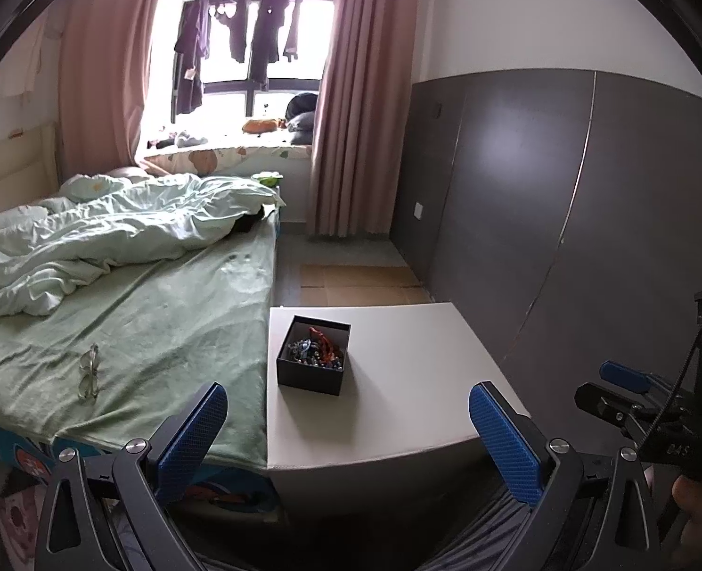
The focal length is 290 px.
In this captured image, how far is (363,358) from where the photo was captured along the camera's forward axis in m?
0.511

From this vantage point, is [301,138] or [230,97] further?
[230,97]

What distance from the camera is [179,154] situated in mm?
1567

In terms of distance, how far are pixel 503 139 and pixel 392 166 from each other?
1006 mm

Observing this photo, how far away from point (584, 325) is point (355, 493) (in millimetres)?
697

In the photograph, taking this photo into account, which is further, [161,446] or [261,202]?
[261,202]

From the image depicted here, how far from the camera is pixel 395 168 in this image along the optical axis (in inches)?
71.79

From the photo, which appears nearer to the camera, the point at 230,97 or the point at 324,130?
the point at 324,130

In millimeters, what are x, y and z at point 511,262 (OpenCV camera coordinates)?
(560, -85, 902)

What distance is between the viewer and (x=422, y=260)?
1.598 meters

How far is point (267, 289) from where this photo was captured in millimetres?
696

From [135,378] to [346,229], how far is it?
1.701m

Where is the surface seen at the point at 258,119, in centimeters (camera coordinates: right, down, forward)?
(-77.5, -141.9, 210.2)

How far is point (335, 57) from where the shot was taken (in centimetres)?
132.3

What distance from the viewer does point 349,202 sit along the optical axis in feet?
6.038

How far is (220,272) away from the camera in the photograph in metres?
0.708

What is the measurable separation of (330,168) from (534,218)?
1.272 metres

